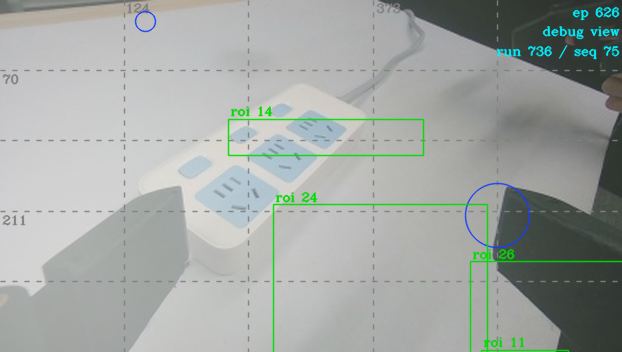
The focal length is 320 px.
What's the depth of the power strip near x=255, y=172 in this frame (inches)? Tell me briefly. About 7.6 inches.
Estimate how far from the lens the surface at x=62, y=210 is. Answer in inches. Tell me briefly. Roughly 7.3 inches.
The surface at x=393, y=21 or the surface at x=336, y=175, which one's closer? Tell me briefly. The surface at x=336, y=175 sits closer.
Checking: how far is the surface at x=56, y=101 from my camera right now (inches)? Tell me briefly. 9.8 inches, roughly.
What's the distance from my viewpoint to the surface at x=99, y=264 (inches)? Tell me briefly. I'd estimate 2.2 inches.
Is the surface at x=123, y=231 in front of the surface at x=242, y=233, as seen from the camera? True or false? true
